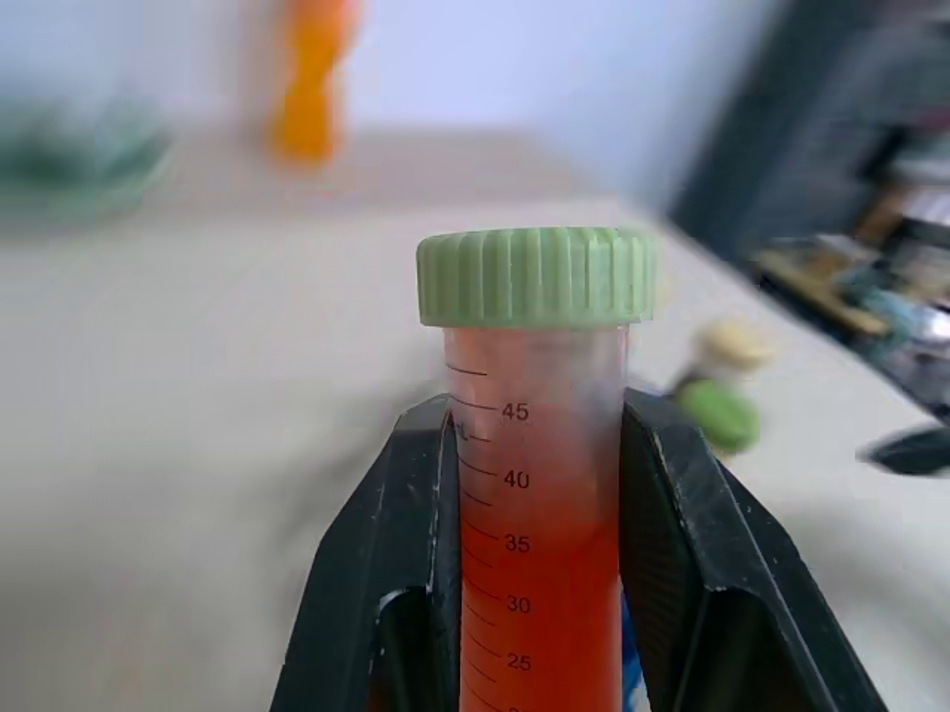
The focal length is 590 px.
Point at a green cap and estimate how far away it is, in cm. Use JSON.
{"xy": [526, 278], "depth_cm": 7.3}
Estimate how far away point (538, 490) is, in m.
0.081
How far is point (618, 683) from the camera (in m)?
0.095
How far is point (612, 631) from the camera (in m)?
0.090
